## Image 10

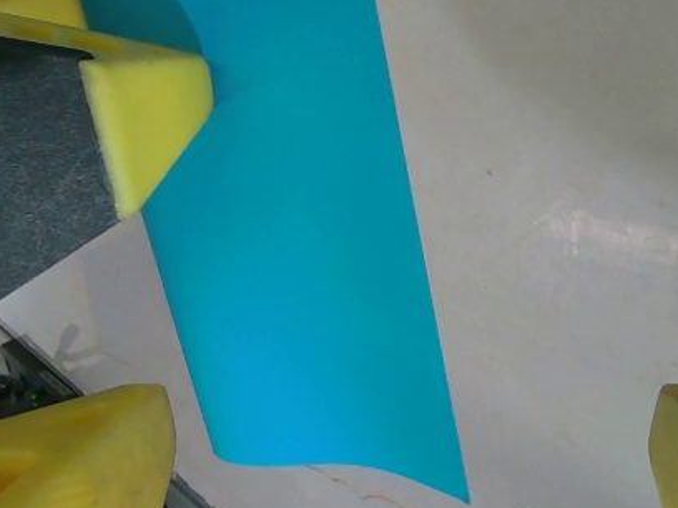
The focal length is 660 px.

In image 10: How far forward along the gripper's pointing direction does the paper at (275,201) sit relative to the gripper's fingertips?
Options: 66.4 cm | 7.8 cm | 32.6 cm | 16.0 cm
7.8 cm
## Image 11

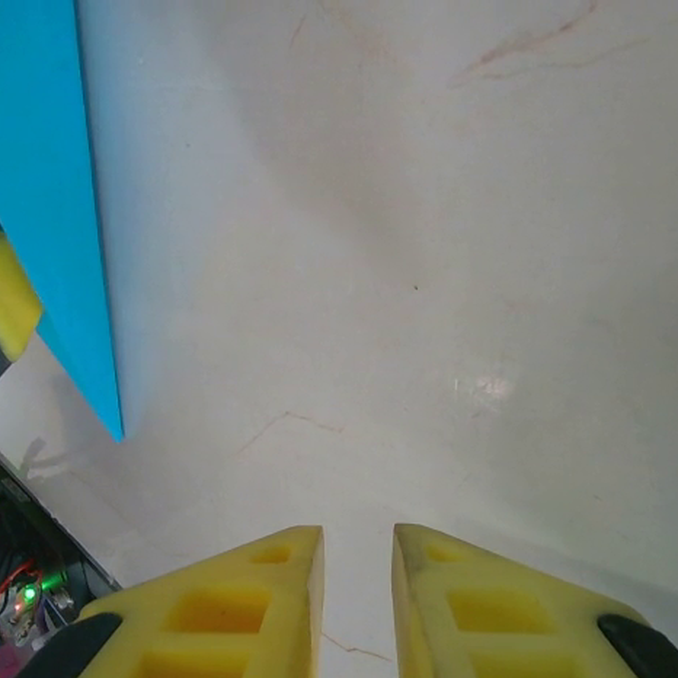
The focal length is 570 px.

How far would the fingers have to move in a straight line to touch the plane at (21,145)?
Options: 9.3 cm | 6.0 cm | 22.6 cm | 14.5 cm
14.5 cm
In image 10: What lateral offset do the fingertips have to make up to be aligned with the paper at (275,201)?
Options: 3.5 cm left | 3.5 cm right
3.5 cm left
